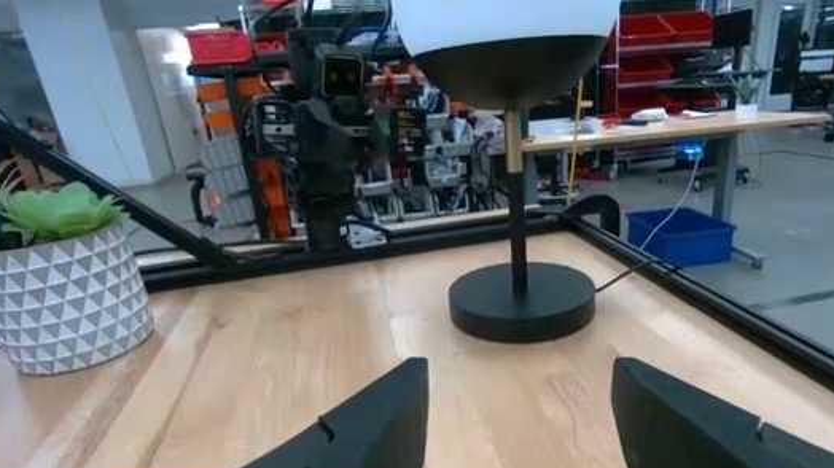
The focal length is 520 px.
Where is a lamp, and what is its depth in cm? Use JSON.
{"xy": [503, 53], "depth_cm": 38.8}
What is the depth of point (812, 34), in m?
5.060
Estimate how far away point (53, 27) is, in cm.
456.9
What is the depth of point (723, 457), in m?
0.068
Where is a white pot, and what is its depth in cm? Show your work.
Position in the image: (61, 293)
Edges: (48, 244), (71, 369)
Apparent size = sqrt((71 - 48)^2 + (369 - 244)^2) = 127 px
Actual size ≈ 12.2 cm
Distance from the camera = focal length * actual size / apparent size = 520 * 12.2 / 127 = 50.0 cm
